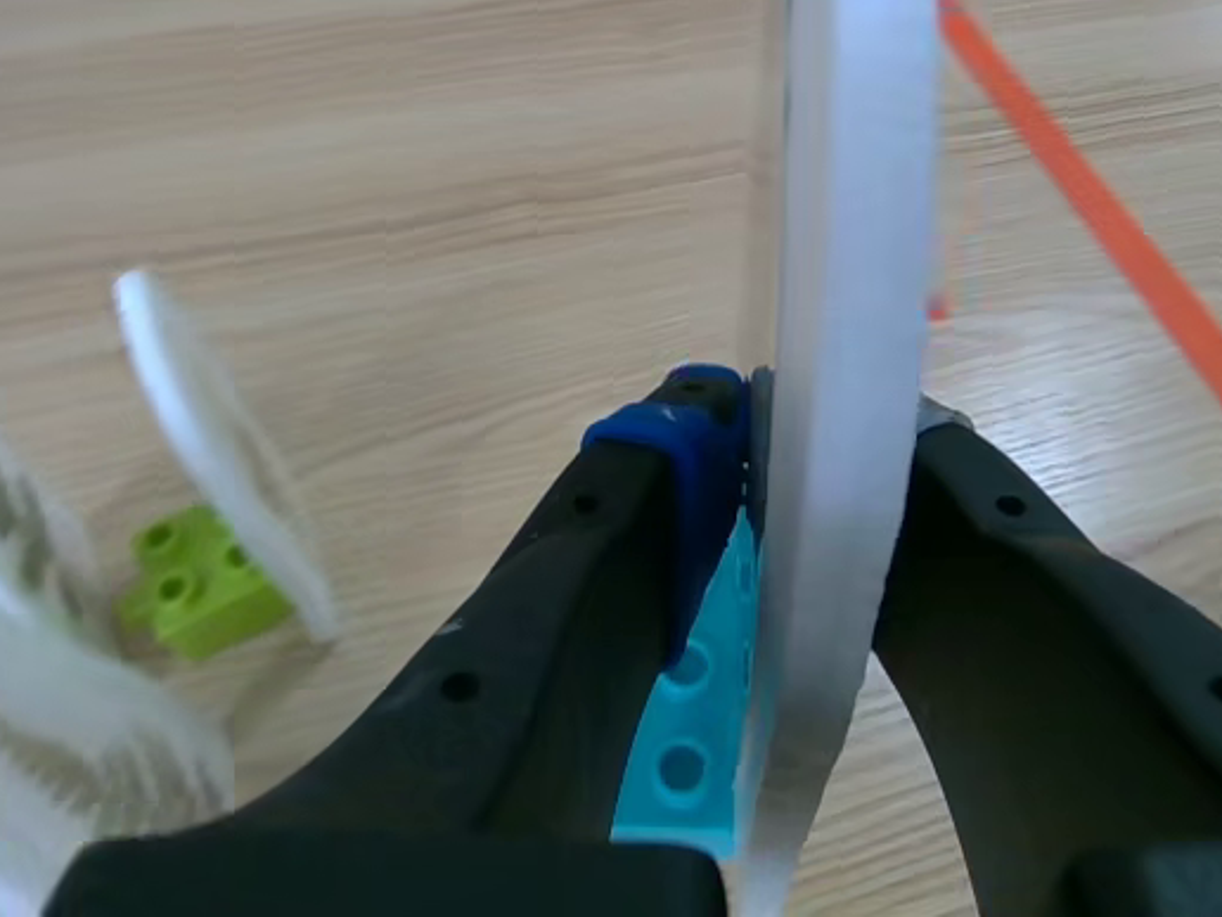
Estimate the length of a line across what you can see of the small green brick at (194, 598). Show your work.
Physical span ≈ 3.5 cm
Endpoints: (142, 532), (232, 645)
Span in pixels = sqrt((232 - 142)^2 + (645 - 532)^2) = 144 px
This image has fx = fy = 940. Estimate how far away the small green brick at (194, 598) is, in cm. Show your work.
Depth = focal length * physical span / span in pixels = 940 * 3.5 / 144 = 22.8 cm
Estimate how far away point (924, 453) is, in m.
0.128
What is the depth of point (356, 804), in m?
0.072
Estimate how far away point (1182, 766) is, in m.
0.079
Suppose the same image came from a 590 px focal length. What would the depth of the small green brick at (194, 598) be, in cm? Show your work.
Depth = focal length * physical span / span in pixels = 590 * 3.5 / 144 = 14.3 cm
